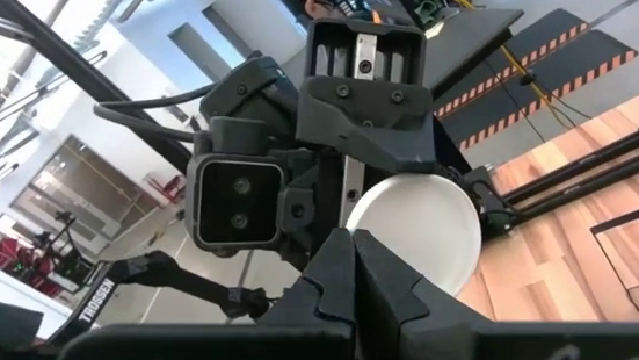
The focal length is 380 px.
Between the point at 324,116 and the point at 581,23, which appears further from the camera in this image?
the point at 581,23

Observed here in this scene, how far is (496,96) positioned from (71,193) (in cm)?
453.0

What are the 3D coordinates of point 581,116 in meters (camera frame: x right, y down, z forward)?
(1.301, -0.314, 1.859)

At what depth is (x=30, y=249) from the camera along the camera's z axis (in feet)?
13.294

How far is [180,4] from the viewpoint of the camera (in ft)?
14.765

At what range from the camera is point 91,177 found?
14.447ft

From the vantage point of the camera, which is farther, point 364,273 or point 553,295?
point 553,295

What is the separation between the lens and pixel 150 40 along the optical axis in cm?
436.4

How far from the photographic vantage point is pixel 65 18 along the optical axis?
3.858 m

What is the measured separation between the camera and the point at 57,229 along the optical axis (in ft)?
13.975

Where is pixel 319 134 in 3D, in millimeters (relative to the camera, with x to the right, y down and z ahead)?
(0, -20, 162)

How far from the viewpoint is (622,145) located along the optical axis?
68.7 centimetres

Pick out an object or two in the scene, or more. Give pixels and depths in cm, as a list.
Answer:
- cap [414,235]: 11.2 cm

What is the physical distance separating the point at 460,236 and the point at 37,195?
5.222 meters

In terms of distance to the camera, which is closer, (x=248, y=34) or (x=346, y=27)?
(x=346, y=27)

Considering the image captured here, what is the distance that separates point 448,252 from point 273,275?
2697mm

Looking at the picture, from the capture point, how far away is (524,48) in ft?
8.436

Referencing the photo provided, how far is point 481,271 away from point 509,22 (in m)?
0.718
